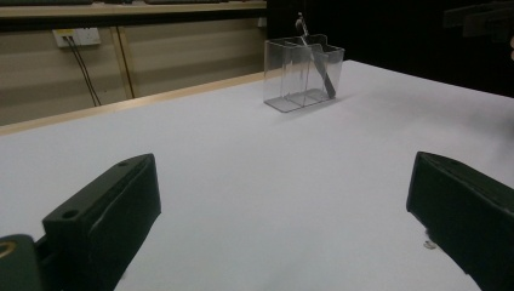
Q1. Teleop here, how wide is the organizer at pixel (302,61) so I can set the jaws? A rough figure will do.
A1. Roughly 13 cm.

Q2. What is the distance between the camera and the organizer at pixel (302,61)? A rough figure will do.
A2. Looks like 38 cm.

